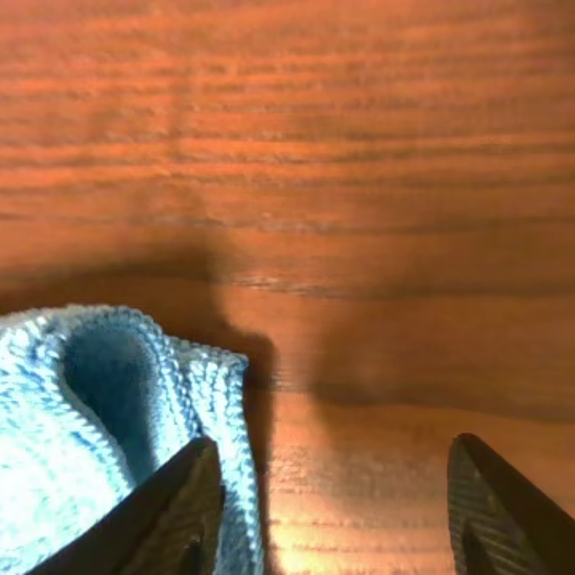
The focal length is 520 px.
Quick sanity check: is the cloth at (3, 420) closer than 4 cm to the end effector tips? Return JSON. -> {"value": false}
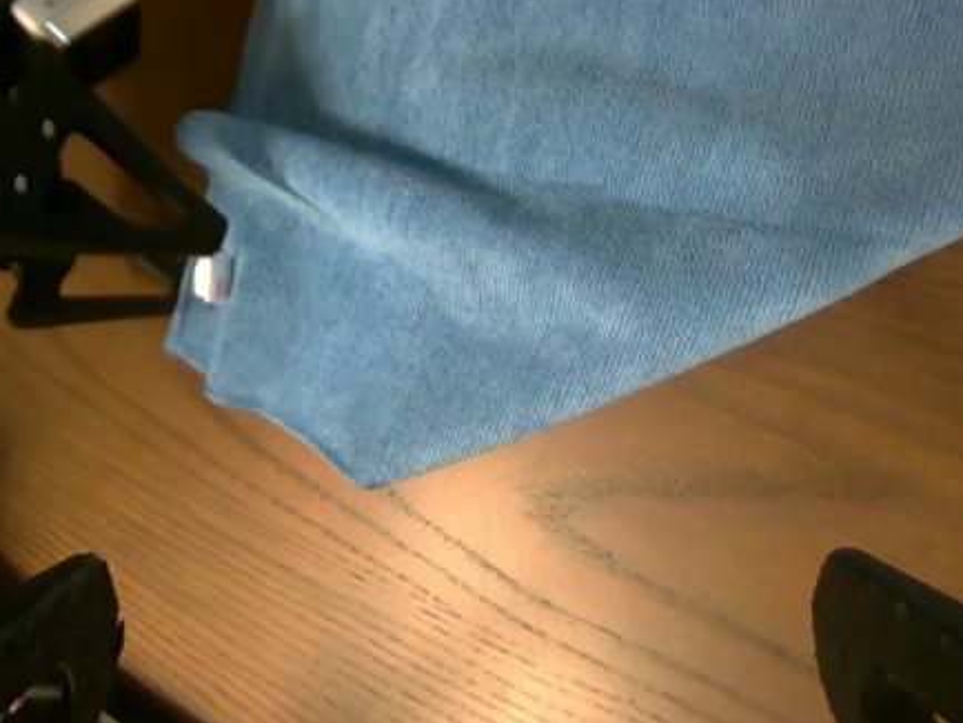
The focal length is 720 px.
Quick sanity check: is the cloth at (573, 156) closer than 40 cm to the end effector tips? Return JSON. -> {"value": true}
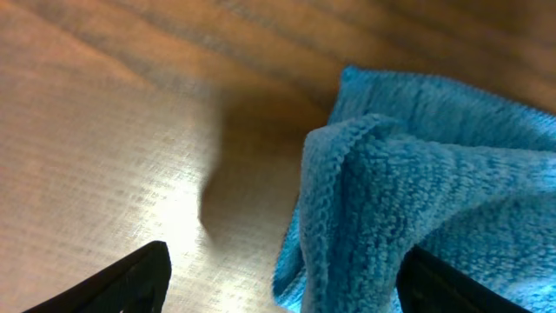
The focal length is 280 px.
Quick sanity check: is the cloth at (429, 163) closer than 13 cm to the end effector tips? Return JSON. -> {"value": true}
